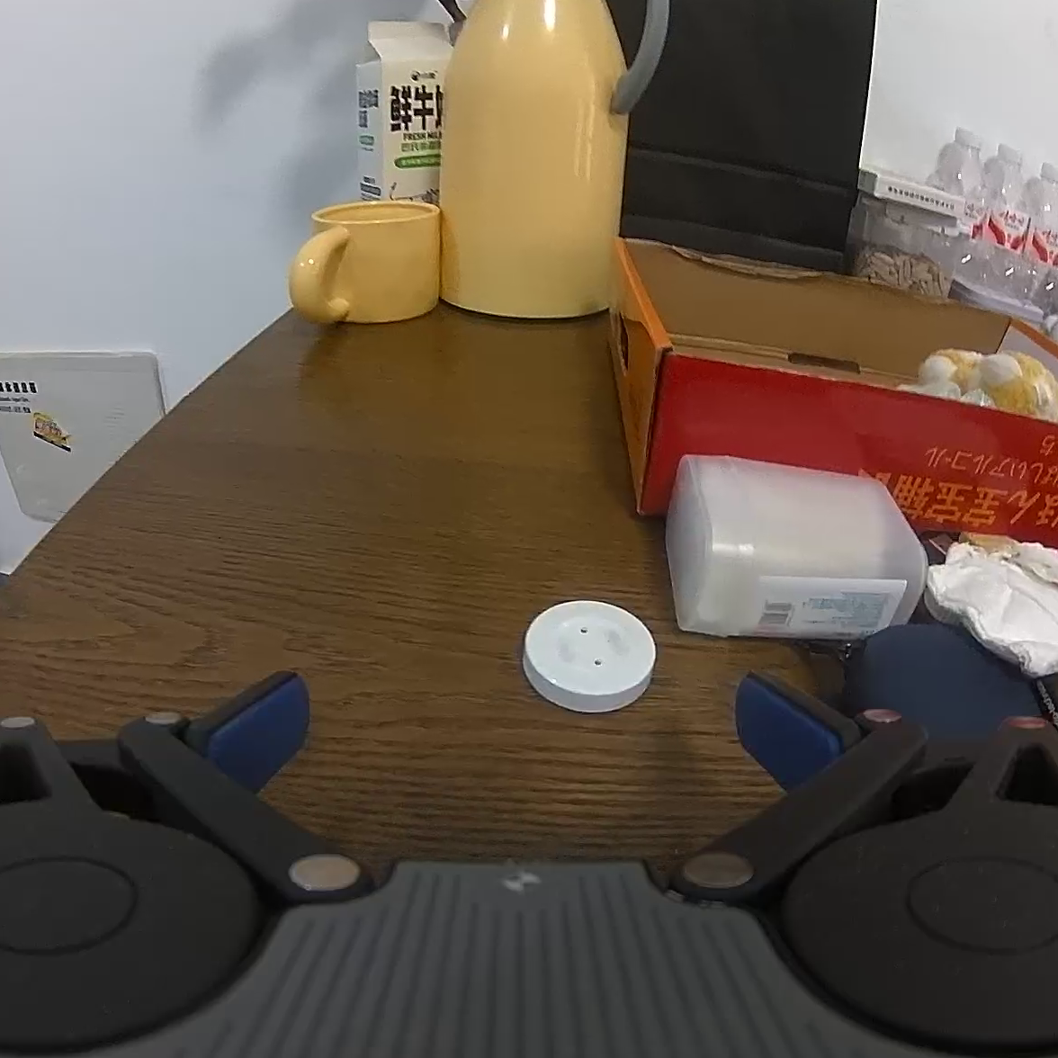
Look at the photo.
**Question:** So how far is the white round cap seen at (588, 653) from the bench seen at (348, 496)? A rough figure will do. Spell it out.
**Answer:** five inches

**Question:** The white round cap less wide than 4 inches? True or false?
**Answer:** true

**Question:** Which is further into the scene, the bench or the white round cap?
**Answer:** the bench

